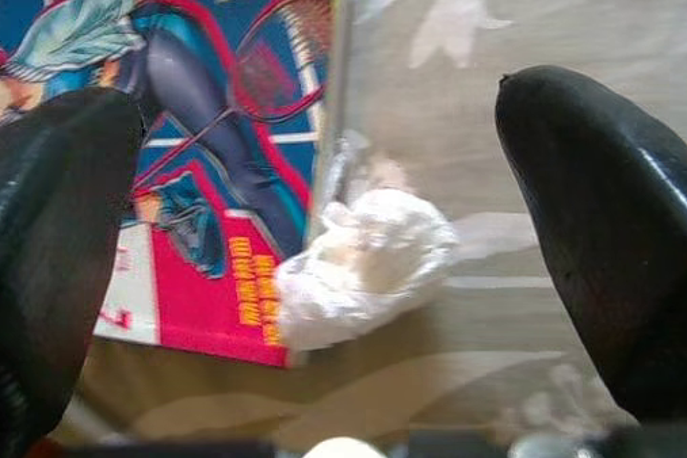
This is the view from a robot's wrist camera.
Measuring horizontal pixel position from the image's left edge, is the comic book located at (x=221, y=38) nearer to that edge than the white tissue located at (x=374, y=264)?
yes
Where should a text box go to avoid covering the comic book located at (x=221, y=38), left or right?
right
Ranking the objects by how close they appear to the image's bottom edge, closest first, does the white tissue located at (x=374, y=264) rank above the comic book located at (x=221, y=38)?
yes
